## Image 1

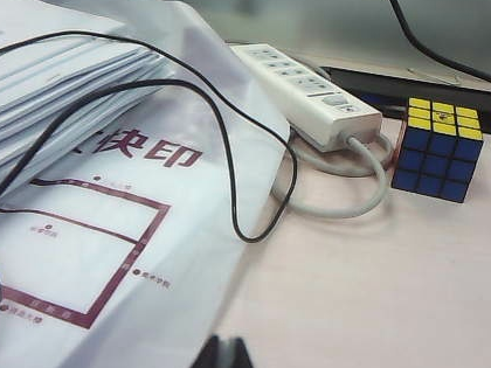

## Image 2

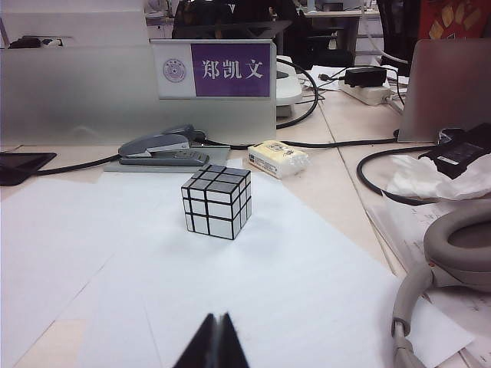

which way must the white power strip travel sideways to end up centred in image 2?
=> left
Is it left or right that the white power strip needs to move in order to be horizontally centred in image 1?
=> left
